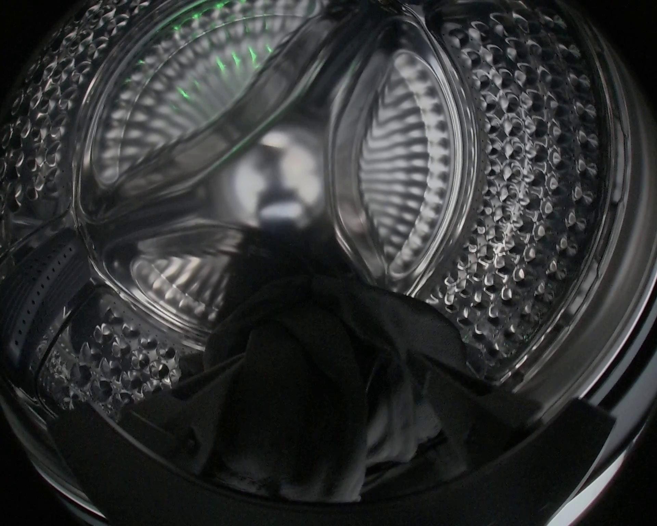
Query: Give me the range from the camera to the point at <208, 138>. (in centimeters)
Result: About 9.3 centimeters.
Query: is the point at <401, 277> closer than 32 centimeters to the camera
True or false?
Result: True.
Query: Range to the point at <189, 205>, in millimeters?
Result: About 116 millimeters.
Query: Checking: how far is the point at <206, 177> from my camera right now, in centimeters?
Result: About 10.7 centimeters.
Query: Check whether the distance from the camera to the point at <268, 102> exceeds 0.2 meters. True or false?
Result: False.
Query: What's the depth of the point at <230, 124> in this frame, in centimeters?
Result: About 9.2 centimeters.
